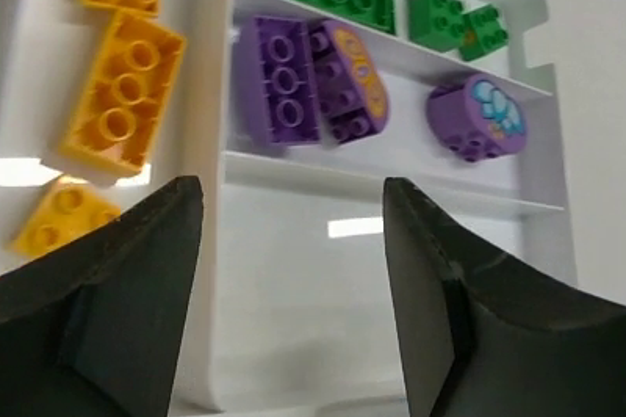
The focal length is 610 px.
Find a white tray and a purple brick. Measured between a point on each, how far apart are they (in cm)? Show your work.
White tray: at (291, 334), depth ≈ 29.4 cm
Purple brick: at (277, 91), depth ≈ 29.2 cm
Difference in the image plane ≈ 11.7 cm
Depth difference = 29.4 − 29.2 = 0.2 cm
Straight-line distance = √(difference in the image plane² + depth difference²) = √(11.7² + 0.2²) = 11.7 cm
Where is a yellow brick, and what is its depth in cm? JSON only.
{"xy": [72, 209], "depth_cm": 22.5}
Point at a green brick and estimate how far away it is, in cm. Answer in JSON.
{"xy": [437, 27], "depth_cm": 38.1}
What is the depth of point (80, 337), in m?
0.074
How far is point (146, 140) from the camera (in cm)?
24.9
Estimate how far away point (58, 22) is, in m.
0.259
